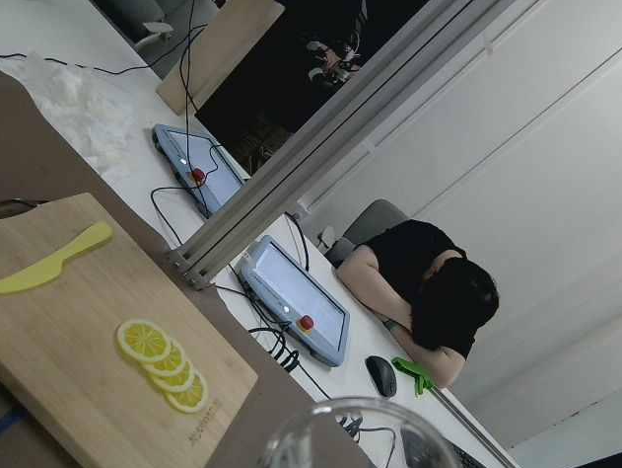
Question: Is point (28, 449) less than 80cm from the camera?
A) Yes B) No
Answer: A)

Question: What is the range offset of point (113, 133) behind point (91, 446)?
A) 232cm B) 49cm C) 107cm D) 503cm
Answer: B)

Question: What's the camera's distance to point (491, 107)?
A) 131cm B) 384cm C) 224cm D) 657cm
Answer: C)

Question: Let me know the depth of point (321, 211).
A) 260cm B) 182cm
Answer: A)

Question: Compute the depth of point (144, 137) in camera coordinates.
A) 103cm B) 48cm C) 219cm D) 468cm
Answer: A)

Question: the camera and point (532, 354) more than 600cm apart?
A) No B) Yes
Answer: A)

